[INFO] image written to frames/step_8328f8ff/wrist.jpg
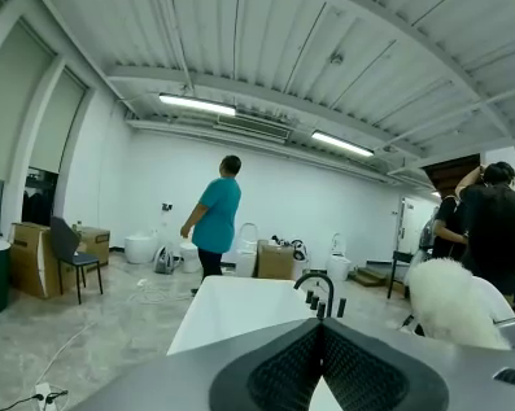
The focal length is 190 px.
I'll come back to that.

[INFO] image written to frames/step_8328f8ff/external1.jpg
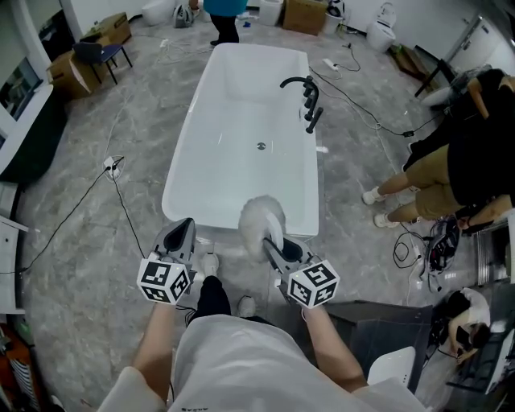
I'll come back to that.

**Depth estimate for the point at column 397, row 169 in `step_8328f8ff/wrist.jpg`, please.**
around 11.7 feet

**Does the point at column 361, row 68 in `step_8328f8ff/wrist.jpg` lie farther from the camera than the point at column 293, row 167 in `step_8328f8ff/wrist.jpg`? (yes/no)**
no

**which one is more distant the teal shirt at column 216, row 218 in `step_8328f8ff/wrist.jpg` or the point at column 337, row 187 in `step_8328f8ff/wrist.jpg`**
the point at column 337, row 187 in `step_8328f8ff/wrist.jpg`

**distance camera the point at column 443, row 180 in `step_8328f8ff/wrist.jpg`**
around 9.5 feet

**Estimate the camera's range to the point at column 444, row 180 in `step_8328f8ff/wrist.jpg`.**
around 9.4 feet

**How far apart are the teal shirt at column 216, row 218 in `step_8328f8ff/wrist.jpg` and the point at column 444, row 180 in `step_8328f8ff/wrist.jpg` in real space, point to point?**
around 14.2 feet

